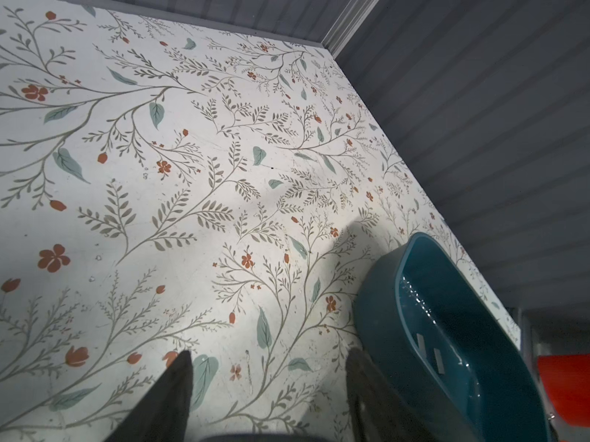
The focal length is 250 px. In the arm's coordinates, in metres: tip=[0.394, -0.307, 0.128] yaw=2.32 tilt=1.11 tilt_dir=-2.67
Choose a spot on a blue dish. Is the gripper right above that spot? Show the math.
Blue dish: pixel (434, 339)
Where the gripper would land: (189, 377)
Error right in the picture ≈ 0.326 m
Error up in the picture ≈ 0.045 m
Picture right, in the arm's axes = (cos(yaw), sin(yaw)) = (cos(2.32), sin(2.32)) = (-0.681, 0.732)
Picture up, in the arm's axes = (-sin(yaw), cos(yaw)) = (-0.732, -0.681)
Move = error right × picture right + error up × picture up = 0.326 × (-0.681, 0.732) + 0.045 × (-0.732, -0.681) = (-0.255, 0.208) m
Goal = tip + move = (0.394, -0.307) + (-0.255, 0.208) = (0.139, -0.099) m
Distance to move = √((-0.255)² + 0.208²) = 0.329 m
Lined up (within 0.02 m)? 0.329 ≥ 0.02, so no
